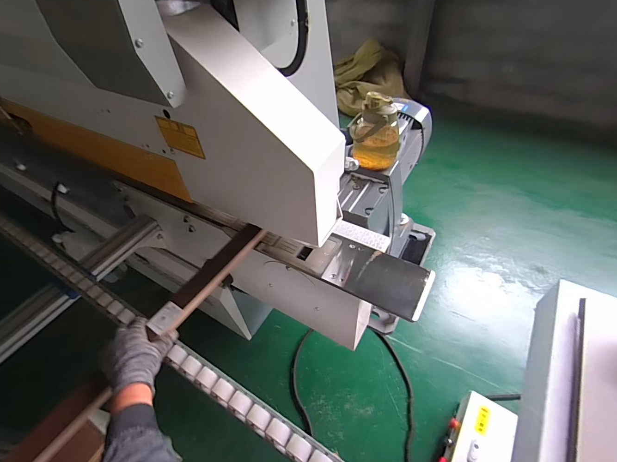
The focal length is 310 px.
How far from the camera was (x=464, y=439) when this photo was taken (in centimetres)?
120.4

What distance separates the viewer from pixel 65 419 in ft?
1.63

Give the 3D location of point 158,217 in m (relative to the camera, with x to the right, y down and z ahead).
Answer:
(-0.511, -0.045, 1.027)

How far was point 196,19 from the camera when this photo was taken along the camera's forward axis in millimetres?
506

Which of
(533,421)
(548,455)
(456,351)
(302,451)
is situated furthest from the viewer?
(456,351)

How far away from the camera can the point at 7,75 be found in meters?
1.06

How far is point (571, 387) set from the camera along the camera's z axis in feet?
2.33

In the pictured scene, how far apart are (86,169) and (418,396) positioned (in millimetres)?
1814

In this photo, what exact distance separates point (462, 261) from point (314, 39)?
1.62 metres

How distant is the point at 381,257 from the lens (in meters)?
0.69

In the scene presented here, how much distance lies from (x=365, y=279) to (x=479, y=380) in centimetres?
122.3

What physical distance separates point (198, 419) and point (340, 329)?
102.9cm

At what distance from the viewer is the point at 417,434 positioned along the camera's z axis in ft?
4.34

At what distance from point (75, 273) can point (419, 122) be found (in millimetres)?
1235

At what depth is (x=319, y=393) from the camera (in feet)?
4.69

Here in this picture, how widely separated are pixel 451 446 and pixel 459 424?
8.8 centimetres

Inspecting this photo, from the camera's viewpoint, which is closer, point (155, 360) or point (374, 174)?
point (155, 360)

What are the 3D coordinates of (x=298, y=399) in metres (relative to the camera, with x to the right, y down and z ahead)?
(-0.048, 0.770, 1.394)

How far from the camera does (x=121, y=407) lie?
412mm

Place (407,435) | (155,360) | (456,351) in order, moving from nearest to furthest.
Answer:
1. (155,360)
2. (407,435)
3. (456,351)

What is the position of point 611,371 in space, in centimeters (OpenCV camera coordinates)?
(73.3, 34.2, 77.5)

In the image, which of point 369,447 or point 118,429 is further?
point 369,447

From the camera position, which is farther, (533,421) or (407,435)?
(407,435)
